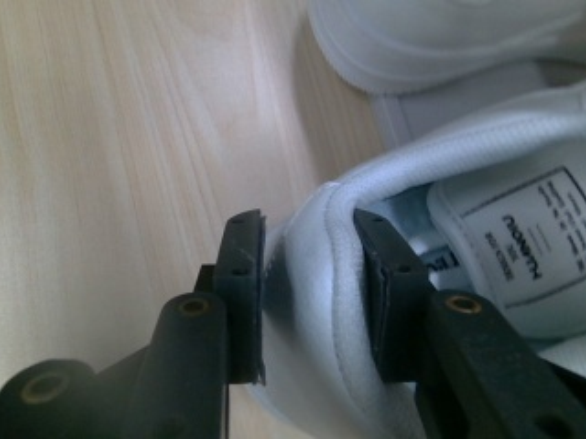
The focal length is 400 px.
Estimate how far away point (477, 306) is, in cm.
7.0
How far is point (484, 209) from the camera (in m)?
0.140
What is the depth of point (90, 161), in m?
0.187
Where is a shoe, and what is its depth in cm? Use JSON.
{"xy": [400, 44], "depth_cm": 16.5}
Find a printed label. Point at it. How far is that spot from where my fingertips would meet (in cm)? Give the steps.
Where the fingertips would meet: pixel (299, 249), depth ≈ 11.2 cm
Printed label: pixel (535, 225), depth ≈ 14.0 cm
Forward = object depth - fingertip depth = 14.0 - 11.2 = 2.8 cm
Right of the fingertips ≈ 8.6 cm
Down from the fingertips ≈ -0.6 cm
Total distance = √(forward² + right² + down²) = √(2.8² + 8.6² + (-0.6)²) = 9.1 cm
